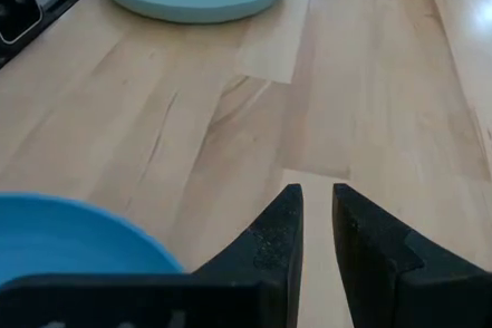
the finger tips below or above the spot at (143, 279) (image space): Above.
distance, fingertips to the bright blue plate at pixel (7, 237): 13.9 cm.
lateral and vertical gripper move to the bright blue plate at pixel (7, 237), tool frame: 13.0 cm to the left and 3.8 cm down.
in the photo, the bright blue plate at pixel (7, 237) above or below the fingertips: Below.
